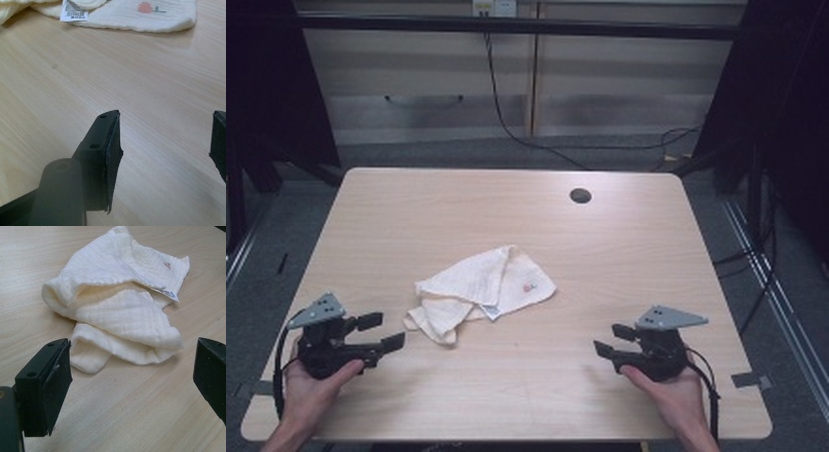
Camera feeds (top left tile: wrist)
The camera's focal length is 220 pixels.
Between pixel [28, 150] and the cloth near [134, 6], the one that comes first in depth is pixel [28, 150].
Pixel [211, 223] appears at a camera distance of one hundred eleven millimetres.
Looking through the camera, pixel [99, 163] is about sixty-nine millimetres away.
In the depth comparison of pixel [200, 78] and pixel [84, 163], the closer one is pixel [84, 163].
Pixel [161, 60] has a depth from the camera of one hundred ninety millimetres.
